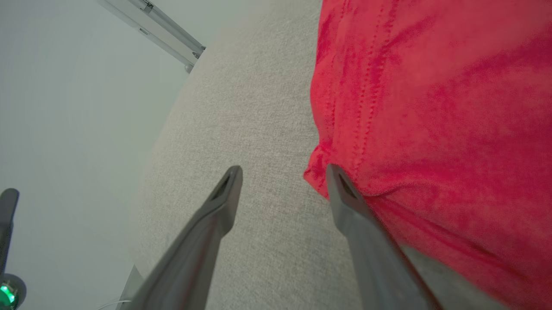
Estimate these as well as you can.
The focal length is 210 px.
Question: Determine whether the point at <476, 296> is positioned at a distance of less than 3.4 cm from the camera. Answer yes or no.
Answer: No.

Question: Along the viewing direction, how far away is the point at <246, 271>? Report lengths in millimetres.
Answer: 149 mm.

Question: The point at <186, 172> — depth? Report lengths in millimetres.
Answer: 266 mm.

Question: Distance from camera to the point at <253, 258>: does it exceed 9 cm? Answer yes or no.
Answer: Yes.

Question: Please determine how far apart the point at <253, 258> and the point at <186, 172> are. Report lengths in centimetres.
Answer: 16.2 cm.

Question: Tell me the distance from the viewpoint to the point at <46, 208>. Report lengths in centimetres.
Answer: 55.6 cm.

